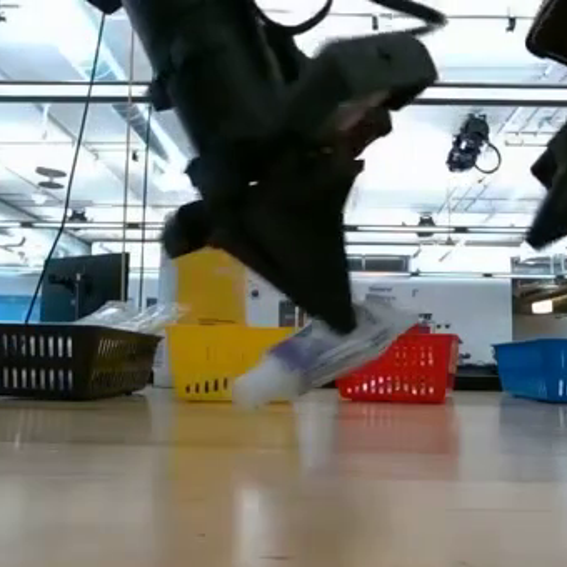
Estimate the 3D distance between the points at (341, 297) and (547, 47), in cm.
17.5
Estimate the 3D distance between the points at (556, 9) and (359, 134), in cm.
11.0
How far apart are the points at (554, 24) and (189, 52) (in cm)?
18.0
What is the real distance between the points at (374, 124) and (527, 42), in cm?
9.0
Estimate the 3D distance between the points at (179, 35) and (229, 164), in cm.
6.5
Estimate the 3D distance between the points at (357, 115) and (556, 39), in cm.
10.9
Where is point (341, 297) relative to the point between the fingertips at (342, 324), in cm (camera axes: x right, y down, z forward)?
-0.1, -1.3, -0.7
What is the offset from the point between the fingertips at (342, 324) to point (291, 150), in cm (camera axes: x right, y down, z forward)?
-2.4, -7.4, -3.0
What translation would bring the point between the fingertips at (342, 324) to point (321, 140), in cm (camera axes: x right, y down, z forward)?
-1.1, -7.9, -2.8
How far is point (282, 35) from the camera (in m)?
0.258
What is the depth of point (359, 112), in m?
0.274
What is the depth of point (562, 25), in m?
0.270
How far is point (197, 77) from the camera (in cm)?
23.6
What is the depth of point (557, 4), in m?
0.260
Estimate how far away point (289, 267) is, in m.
0.244
